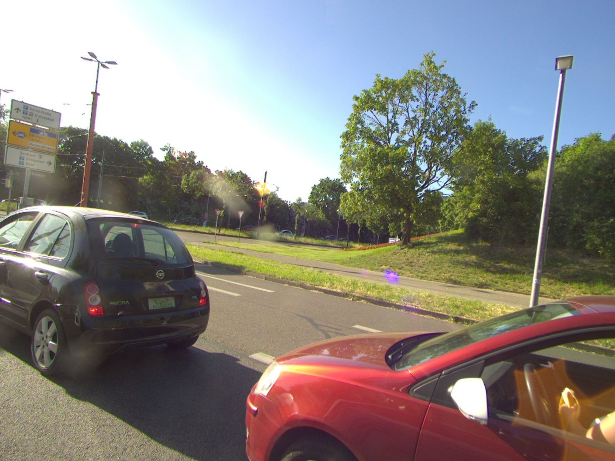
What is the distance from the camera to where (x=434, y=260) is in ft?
67.1

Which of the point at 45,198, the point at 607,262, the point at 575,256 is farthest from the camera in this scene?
the point at 45,198

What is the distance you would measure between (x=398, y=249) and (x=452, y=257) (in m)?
4.51

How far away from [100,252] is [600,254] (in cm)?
2031

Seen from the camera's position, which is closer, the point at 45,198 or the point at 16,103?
the point at 16,103

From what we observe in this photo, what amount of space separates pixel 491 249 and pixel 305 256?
1259 cm

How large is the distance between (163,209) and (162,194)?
9.73 feet

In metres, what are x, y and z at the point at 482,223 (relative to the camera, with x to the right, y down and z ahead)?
(9.88, -0.40, 21.30)

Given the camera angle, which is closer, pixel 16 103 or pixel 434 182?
pixel 16 103

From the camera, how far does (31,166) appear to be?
2038 centimetres

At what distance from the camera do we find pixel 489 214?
20952mm

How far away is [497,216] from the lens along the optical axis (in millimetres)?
20600

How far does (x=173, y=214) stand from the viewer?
241ft

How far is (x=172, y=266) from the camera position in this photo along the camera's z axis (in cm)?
403

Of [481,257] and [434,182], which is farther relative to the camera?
[434,182]

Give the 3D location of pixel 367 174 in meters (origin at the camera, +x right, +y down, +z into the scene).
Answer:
(3.19, -2.83, 20.13)

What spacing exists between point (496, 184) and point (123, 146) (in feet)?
229

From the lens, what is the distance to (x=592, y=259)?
17.0 m

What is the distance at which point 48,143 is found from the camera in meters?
20.9

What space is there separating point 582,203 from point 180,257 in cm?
2074

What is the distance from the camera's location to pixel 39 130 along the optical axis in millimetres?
20519

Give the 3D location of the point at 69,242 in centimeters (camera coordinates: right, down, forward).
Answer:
(-262, 14, 420)

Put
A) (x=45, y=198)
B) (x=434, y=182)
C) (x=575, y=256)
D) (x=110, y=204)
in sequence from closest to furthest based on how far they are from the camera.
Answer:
(x=575, y=256)
(x=434, y=182)
(x=45, y=198)
(x=110, y=204)
